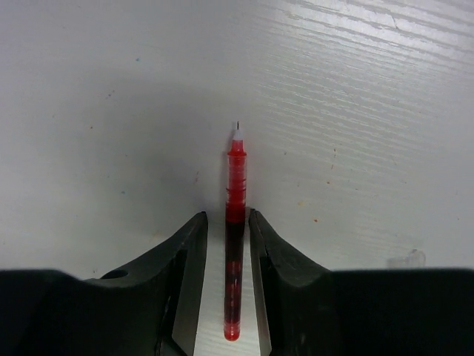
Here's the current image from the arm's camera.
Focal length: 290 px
Determine the left-right offset of the red pen @ (235, 173) from the fingertips. In meters, please. Reply in plain English. 0.004 m to the right, roughly.
what's the forward distance to the red pen @ (235, 173) from the fingertips along the gripper's pointing direction
In meters, please. Reply in plain English. Looks like 0.011 m.
